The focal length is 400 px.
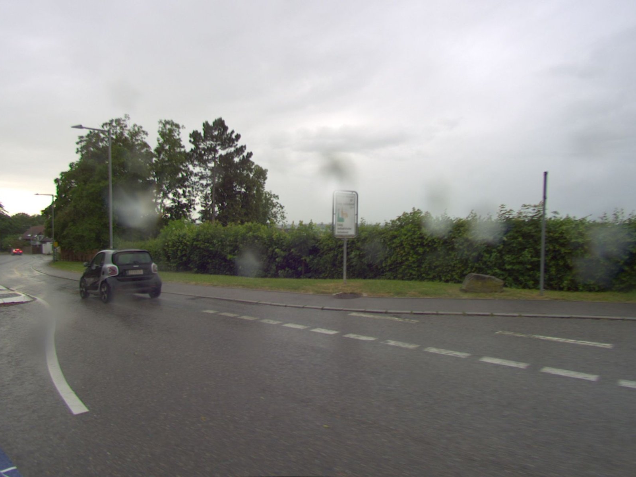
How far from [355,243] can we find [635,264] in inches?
338

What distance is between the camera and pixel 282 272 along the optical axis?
18.5 m

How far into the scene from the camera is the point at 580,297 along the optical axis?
387 inches

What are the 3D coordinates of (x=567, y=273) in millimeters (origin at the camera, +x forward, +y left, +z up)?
(11926, -7146, -974)

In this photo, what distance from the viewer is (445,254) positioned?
13859 mm

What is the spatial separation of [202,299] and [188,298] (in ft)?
1.62

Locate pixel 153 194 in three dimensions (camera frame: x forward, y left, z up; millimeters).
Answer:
(45920, 19577, 5135)

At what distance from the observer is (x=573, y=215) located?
12.2 m

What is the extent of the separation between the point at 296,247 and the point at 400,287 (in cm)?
802

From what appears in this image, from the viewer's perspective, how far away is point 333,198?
11.9 metres

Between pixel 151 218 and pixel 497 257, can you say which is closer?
pixel 497 257

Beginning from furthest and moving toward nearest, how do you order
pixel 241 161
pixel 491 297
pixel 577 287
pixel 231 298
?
pixel 241 161, pixel 577 287, pixel 231 298, pixel 491 297

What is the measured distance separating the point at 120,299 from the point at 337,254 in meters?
9.10

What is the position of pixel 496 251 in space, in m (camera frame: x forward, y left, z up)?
(12.71, -5.49, -0.38)

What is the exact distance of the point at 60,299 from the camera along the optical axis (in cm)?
1202

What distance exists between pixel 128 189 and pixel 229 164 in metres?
13.2

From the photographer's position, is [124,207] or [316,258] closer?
[316,258]

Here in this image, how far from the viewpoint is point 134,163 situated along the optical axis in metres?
41.6

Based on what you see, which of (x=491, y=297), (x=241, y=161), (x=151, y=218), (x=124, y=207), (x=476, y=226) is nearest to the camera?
(x=491, y=297)

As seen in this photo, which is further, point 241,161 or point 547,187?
point 241,161

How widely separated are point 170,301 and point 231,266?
1046cm

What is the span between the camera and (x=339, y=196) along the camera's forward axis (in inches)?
470

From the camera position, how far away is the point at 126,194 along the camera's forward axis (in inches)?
1626
